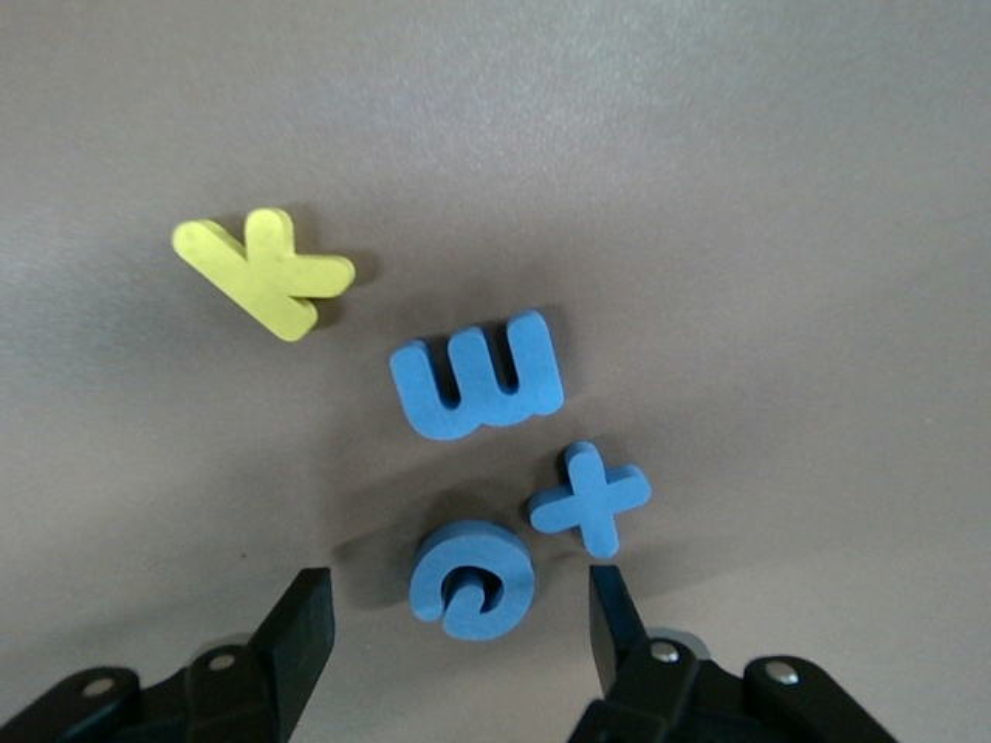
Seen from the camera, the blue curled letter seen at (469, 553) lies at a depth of 14.8 centimetres.
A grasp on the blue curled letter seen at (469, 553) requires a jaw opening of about 3.1 centimetres.
